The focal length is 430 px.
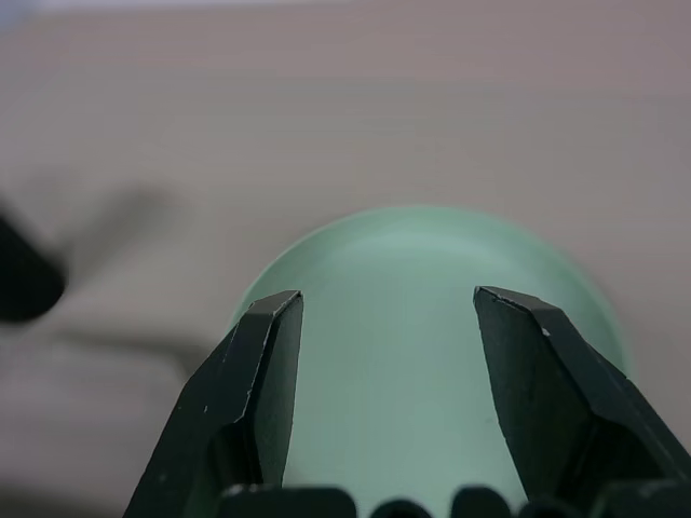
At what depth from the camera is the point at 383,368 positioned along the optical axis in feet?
0.730

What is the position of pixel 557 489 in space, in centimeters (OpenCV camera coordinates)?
(3.5, 3.7, 6.9)

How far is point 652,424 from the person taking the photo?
0.061 m

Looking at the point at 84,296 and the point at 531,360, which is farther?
the point at 84,296

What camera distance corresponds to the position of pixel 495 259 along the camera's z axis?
256 millimetres

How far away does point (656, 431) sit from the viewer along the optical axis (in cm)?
6.0

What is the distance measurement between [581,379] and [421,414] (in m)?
0.151

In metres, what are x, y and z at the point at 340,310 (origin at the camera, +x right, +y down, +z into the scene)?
(-0.001, 0.029, 0.248)

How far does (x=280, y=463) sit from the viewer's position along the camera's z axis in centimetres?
7.5

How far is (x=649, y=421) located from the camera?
0.061 m

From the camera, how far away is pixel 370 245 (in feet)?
0.880

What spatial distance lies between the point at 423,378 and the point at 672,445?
0.161 meters

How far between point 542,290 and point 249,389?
21.4cm

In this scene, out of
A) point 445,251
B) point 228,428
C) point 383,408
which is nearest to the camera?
point 228,428

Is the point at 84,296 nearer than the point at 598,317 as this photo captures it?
No

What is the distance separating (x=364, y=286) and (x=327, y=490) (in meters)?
0.203

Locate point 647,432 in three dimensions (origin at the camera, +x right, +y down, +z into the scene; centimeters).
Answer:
(4.3, 2.4, 6.0)

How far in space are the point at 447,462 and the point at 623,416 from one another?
0.480 ft

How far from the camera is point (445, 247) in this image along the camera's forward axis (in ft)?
0.876

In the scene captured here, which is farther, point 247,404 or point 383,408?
point 383,408

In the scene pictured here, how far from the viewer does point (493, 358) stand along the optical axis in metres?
0.093

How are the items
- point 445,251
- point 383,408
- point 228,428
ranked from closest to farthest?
point 228,428 → point 383,408 → point 445,251

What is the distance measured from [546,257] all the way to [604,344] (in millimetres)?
58
